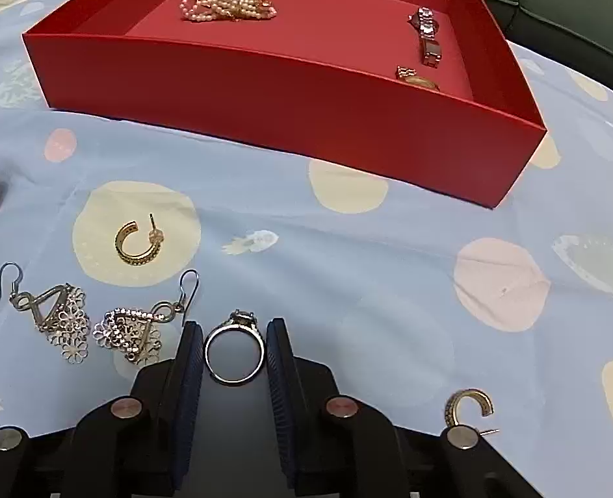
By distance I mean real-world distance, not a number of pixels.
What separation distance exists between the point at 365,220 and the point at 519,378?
0.089 metres

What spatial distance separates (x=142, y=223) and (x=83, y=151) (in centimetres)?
5.6

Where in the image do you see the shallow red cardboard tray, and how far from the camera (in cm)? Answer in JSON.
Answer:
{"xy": [285, 93], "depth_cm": 14.8}

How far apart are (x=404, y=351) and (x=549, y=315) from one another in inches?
2.86

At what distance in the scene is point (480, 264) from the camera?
0.156 m

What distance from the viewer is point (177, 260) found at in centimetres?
14.0

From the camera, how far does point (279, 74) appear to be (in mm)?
141

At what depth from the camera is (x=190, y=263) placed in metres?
0.140

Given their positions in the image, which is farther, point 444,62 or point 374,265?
point 444,62

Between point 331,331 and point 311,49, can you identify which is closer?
point 331,331

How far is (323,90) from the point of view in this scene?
0.471 feet

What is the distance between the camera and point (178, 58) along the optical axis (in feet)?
0.462

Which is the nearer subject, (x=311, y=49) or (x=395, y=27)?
(x=311, y=49)

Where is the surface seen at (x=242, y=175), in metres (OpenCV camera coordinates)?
(-0.026, -0.030, 0.163)

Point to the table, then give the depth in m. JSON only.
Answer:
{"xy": [460, 326], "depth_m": 0.139}

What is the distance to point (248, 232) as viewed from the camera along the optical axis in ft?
0.492

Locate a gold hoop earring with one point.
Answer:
(136, 240)

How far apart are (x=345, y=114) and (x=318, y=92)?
0.046 feet

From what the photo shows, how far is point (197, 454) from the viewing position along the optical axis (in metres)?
0.105

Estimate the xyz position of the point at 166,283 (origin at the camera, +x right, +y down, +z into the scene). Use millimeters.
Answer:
(-49, 12, 134)

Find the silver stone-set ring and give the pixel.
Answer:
(234, 349)
